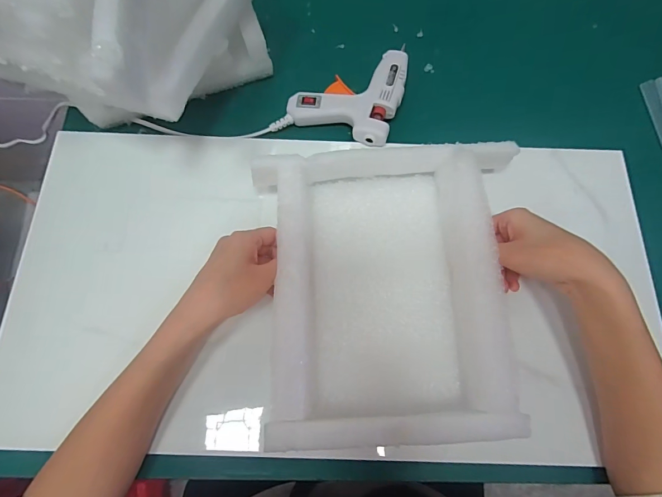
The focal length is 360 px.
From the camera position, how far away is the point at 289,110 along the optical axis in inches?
15.14

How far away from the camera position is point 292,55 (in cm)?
42.7

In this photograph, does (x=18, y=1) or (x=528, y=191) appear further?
(x=528, y=191)

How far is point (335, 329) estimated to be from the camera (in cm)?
28.6

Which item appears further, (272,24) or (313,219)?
(272,24)

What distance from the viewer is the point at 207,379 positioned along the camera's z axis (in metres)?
0.32

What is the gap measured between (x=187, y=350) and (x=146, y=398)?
4.4cm

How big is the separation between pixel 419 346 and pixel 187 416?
205mm

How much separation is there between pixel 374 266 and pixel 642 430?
226 millimetres

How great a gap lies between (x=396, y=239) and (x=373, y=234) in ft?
0.07

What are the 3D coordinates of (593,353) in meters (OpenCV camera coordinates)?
(0.204, 0.081, 0.281)

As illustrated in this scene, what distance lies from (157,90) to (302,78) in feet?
0.65

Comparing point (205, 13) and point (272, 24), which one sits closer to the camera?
point (205, 13)

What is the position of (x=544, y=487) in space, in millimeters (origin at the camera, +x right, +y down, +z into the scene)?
(536, 600, 907)

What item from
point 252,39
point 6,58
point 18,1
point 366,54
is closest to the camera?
point 18,1

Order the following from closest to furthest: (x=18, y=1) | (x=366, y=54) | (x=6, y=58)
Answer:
(x=18, y=1) → (x=6, y=58) → (x=366, y=54)

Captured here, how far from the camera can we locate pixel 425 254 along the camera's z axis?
31.5 centimetres

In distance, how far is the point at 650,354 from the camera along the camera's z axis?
25.8cm

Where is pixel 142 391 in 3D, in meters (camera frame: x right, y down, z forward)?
(-0.135, 0.102, 0.258)

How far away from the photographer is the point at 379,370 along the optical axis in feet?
0.92

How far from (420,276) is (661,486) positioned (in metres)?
0.22

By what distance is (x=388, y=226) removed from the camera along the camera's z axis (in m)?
0.33

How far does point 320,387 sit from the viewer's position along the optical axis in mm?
270
